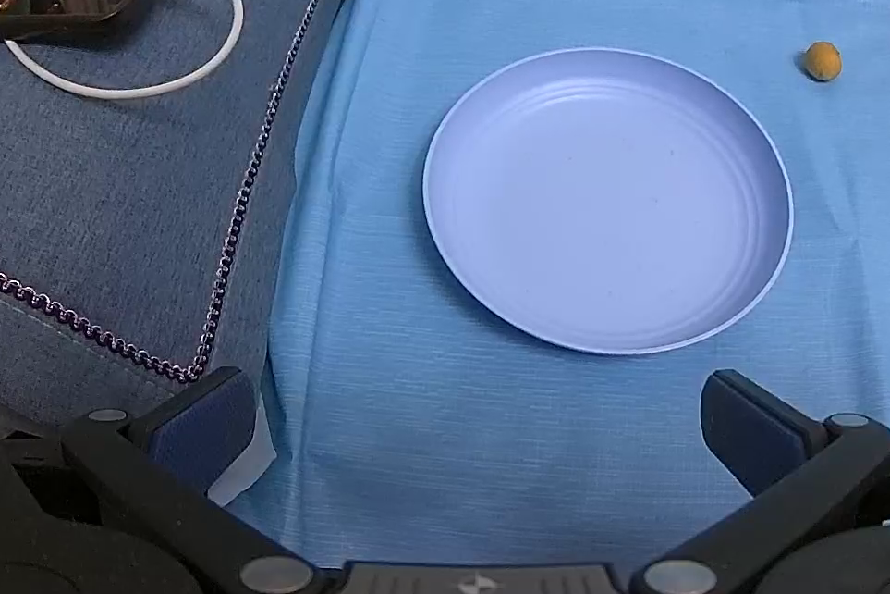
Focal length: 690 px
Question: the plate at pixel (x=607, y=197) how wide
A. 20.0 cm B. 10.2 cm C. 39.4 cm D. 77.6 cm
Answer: A. 20.0 cm

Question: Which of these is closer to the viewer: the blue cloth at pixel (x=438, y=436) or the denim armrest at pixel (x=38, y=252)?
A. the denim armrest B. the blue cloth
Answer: A. the denim armrest

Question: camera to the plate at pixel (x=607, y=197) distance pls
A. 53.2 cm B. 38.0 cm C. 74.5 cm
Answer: B. 38.0 cm

